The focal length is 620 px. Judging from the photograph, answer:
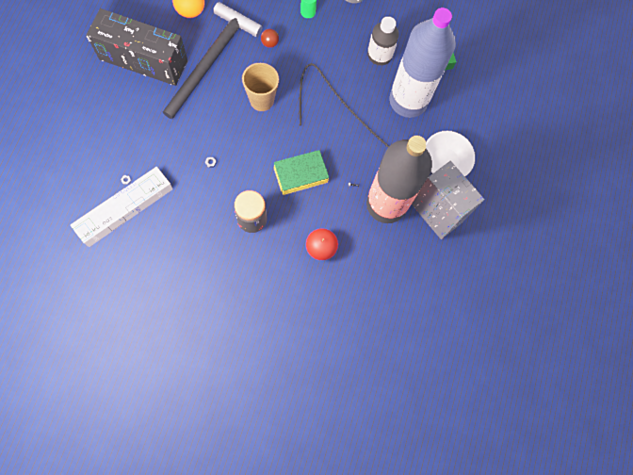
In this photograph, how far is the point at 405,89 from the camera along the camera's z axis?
126.3 cm

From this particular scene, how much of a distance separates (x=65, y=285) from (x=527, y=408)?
944 mm

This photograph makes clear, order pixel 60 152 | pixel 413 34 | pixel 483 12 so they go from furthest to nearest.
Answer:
pixel 483 12, pixel 60 152, pixel 413 34

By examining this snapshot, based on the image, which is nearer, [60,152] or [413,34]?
[413,34]

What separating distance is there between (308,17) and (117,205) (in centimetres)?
60.5

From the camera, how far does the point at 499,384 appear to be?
1.219 meters

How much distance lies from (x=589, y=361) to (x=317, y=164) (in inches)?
27.27

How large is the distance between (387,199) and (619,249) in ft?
1.813

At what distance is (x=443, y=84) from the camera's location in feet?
4.563

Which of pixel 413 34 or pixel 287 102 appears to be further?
pixel 287 102

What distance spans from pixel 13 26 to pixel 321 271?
854mm

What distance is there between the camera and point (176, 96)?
4.328 feet

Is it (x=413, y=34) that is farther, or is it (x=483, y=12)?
(x=483, y=12)

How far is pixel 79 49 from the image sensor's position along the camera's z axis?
136.4cm

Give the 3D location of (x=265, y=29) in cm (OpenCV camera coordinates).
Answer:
(-11.6, -47.0, 140.2)

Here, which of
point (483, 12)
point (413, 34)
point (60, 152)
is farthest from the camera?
point (483, 12)

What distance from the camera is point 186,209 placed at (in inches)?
50.44

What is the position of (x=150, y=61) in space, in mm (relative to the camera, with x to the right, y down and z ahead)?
(-340, -361, 1284)

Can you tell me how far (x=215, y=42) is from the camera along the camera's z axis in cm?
135.9

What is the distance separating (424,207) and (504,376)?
1.238ft

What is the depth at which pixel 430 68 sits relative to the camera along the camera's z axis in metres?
1.163

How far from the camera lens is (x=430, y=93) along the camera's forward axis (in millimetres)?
1277

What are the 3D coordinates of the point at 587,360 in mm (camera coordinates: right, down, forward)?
(557, 253, 1240)
